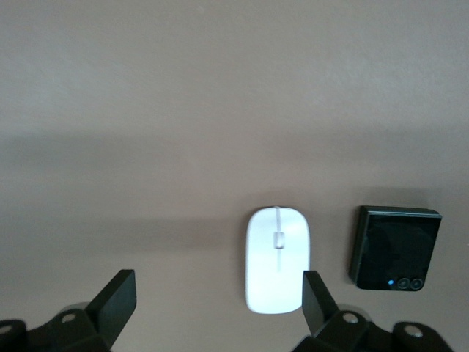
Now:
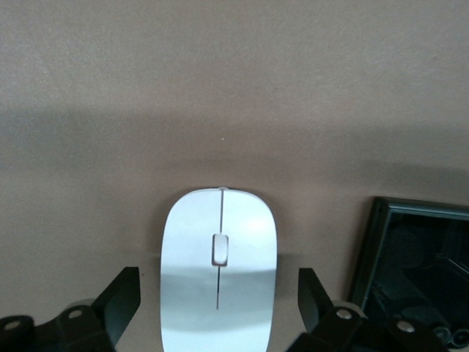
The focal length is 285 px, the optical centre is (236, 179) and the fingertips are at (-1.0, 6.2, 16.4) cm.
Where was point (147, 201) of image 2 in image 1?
[234, 215]
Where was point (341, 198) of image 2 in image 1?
[341, 207]
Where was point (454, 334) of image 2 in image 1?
[412, 282]
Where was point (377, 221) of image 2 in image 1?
[362, 220]
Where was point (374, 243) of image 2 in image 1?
[362, 233]
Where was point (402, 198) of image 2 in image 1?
[377, 206]
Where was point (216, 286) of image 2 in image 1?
[276, 260]
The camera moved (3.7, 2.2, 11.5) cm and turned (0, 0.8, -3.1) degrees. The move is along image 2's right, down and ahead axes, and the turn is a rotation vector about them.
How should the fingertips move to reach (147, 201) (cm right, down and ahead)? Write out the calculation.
Match in image 1: (234, 215)
Lens distortion: small
With the camera's turn undone = (234, 215) rotated by (0, -0.8, 3.1) degrees = (228, 215)
Shift in x = 228 − 147 = 81 px
Pixels from centre = 228 − 236 = -8 px
Depth = (focal length × move right − pixels from centre × move ahead) ÷ shift = (285 × 3.7 − (-8) × 11.5) ÷ 81 = (1054.5 − (-92)) ÷ 81 = 1146.5 ÷ 81 = 14.2 cm
Right of the camera = (x − centre x) × depth ÷ focal length = (147 − 236) × 14.2 ÷ 285 = -4.4 cm
Down from the camera = (y − centre y) × depth ÷ focal length = (201 − 179) × 14.2 ÷ 285 = 1.1 cm
Offset = (right, down, depth) − fingertips = (-4.4, 1.1, 14.2) − (-1.0, 6.2, 16.4) = (-3.4, -5.1, -2.2) cm
Would closing now pinch that exact spot? no
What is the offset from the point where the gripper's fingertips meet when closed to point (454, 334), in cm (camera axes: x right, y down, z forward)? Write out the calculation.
Match in image 1: (412, 282)
Lens distortion: small
With the camera's turn undone = (412, 282) rotated by (0, -0.8, 3.1) degrees = (401, 290)
Shift in x = 401 − 454 = -53 px
Pixels from centre = 401 − 236 = 165 px
Depth = (focal length × move right − pixels from centre × move ahead) ÷ shift = (285 × 3.7 − 165 × 11.5) ÷ (-53) = (1054.5 − 1897.5) ÷ (-53) = -843 ÷ (-53) = 15.9 cm
Right of the camera = (x − centre x) × depth ÷ focal length = (454 − 236) × 15.9 ÷ 285 = 12.2 cm
Down from the camera = (y − centre y) × depth ÷ focal length = (334 − 179) × 15.9 ÷ 285 = 8.6 cm
Offset = (right, down, depth) − fingertips = (12.2, 8.6, 15.9) − (-1.0, 6.2, 16.4) = (13.2, 2.4, -0.5) cm
Would closing now pinch that exact spot? no
